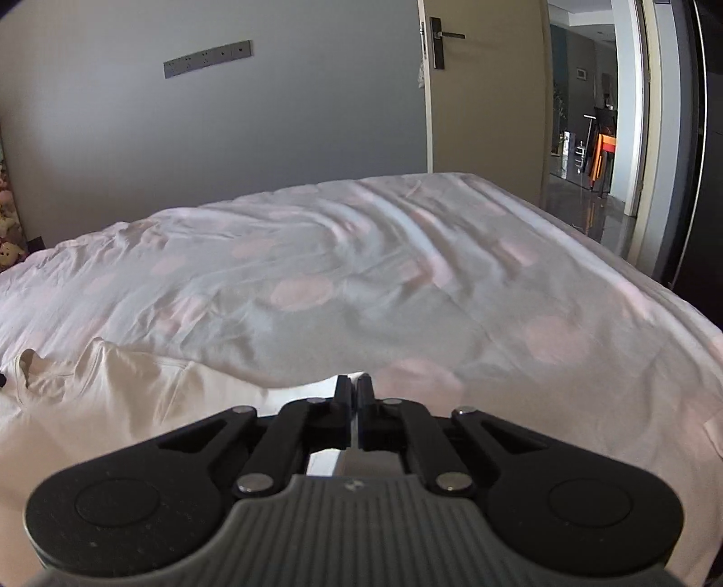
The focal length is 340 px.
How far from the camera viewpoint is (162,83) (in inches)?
44.39

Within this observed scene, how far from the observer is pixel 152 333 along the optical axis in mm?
337

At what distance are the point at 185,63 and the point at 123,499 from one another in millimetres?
1739

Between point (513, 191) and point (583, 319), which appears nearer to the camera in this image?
point (583, 319)

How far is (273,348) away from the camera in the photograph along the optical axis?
30.4 cm

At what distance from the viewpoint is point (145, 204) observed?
1387 millimetres

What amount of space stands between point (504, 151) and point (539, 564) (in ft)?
5.860

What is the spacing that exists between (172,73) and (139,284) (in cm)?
134.1

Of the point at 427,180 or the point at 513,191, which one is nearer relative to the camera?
the point at 427,180

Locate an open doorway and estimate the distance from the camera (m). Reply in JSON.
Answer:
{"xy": [601, 126], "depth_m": 2.565}

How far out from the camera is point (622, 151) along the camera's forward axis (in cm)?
185.4

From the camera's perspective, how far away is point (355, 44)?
118.8 cm

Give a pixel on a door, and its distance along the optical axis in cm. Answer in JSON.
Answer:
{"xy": [483, 90], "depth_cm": 126.6}

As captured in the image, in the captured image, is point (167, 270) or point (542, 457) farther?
point (167, 270)

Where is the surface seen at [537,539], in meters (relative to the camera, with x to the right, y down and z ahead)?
(0.029, 0.037, 0.038)

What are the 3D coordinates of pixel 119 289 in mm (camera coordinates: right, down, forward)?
(-379, -24, 444)

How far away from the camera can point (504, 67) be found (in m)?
1.218

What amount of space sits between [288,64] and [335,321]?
4.675ft

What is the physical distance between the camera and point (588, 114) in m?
2.895
